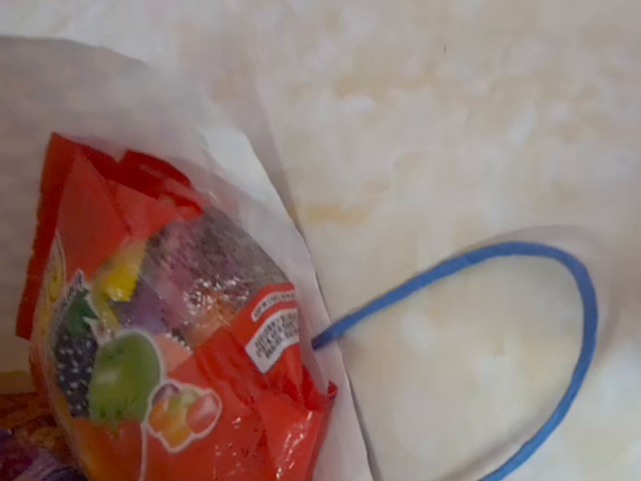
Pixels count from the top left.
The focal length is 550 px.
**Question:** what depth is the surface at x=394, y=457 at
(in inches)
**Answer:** 8.0 inches.

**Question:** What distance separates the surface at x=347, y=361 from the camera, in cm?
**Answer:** 22.5 centimeters.

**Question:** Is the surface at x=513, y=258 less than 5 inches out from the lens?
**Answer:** No.

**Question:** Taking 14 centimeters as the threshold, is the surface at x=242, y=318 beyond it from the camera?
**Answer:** Yes.

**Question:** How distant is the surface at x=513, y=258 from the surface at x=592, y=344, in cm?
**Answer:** 3.8 centimeters.

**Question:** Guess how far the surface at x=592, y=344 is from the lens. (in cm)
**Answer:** 15.0 centimeters.

